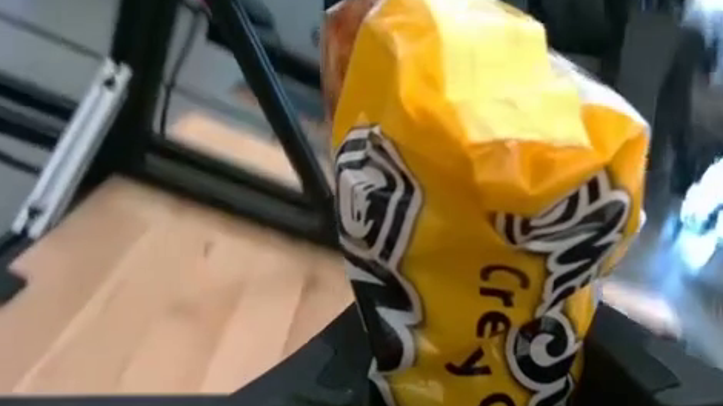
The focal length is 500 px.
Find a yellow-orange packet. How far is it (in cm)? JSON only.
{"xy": [477, 232], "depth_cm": 6.4}
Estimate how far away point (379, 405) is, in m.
0.07
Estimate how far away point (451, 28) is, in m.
0.07
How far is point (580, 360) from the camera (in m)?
0.08
